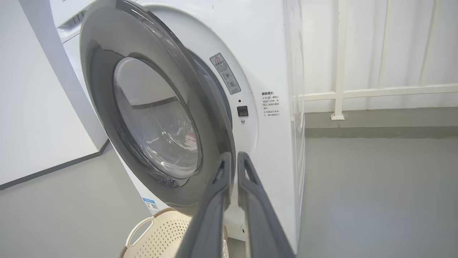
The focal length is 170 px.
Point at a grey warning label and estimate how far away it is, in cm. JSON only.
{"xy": [217, 59], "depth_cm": 31.8}
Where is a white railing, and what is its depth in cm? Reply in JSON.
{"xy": [422, 89], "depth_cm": 76.7}
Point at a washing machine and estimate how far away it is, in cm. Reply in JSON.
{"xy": [179, 61], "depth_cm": 19.7}
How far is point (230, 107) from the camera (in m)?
0.352
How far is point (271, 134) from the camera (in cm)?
32.4
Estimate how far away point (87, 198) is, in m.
0.932
